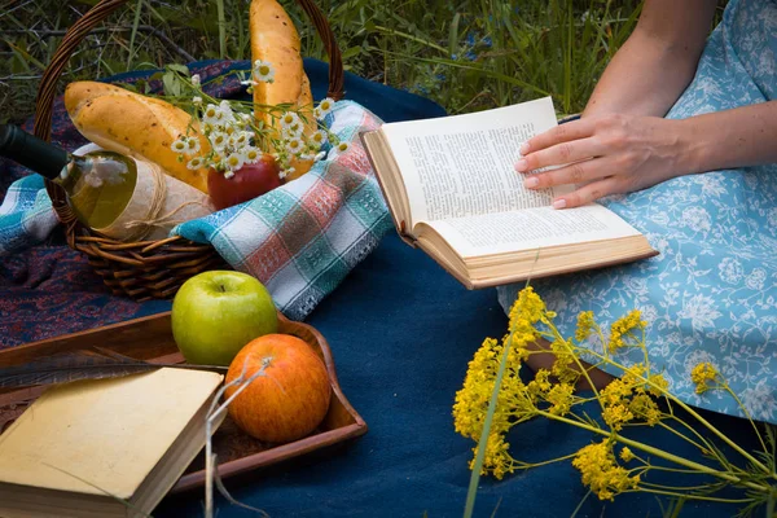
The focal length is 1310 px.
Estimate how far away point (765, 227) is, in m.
1.109
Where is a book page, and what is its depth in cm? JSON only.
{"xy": [531, 228], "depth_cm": 103.2}
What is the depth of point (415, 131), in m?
1.108
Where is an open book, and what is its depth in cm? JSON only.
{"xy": [491, 198], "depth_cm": 108.5}
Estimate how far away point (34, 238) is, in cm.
130.5
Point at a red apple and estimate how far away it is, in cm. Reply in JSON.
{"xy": [279, 389], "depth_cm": 95.7}
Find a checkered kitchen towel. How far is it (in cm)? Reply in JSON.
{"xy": [304, 223], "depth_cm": 119.5}
